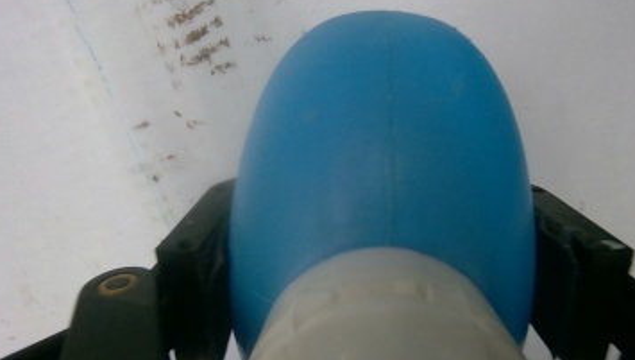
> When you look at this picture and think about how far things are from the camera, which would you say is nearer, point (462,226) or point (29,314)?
point (462,226)
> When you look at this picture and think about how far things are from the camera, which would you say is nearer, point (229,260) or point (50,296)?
point (229,260)
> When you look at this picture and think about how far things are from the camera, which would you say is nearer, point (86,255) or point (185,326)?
point (185,326)
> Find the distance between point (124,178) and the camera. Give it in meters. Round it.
0.24 m
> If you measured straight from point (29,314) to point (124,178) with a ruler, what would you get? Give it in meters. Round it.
0.12 m
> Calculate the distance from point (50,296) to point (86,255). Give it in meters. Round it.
0.04 m
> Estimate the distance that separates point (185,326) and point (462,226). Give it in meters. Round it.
0.06 m
